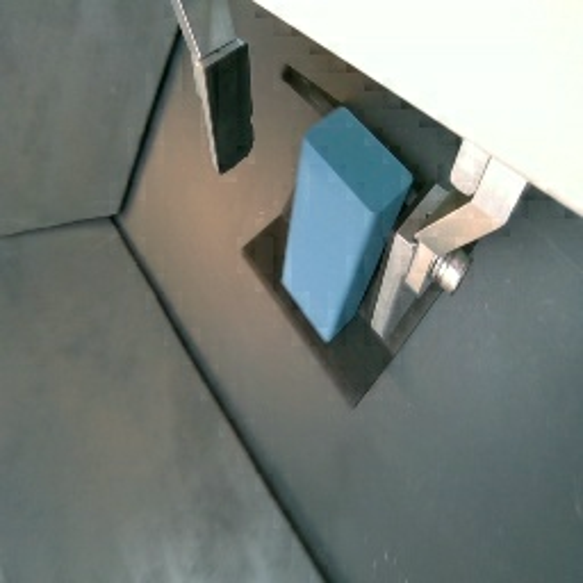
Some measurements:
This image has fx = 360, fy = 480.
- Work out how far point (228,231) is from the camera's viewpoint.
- 32.4 centimetres
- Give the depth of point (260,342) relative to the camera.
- 31.5 centimetres
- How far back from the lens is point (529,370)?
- 21.0 centimetres
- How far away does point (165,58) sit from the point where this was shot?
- 33.5 centimetres
